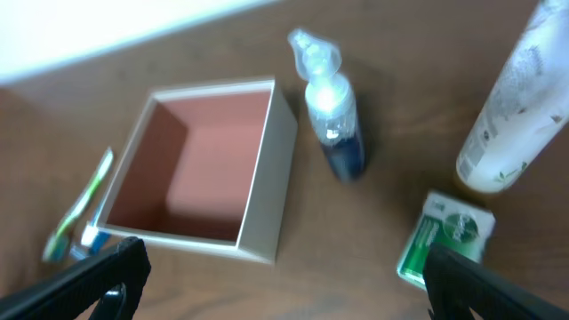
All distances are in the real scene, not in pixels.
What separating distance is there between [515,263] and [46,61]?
3.286ft

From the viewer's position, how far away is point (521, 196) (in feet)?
0.90

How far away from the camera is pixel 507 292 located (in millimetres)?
64

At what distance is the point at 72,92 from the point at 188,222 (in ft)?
1.55

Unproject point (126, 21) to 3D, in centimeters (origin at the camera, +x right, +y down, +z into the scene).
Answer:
(-33.9, -30.0, 62.4)

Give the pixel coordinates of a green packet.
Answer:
[444,242]

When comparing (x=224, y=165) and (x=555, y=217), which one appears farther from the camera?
(x=224, y=165)

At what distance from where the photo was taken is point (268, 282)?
1.051 feet

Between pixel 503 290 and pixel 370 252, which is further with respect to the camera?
pixel 370 252

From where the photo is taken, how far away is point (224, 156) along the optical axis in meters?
0.41

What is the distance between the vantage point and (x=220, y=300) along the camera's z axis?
0.33 metres

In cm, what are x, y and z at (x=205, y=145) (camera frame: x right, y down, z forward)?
(-11.4, -2.0, 43.4)

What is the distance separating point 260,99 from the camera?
14.55 inches

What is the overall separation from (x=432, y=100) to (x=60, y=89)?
764 millimetres

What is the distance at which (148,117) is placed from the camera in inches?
15.15

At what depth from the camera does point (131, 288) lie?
0.283 feet

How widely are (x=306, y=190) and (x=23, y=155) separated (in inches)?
24.19

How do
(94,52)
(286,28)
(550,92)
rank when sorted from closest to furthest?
1. (550,92)
2. (286,28)
3. (94,52)
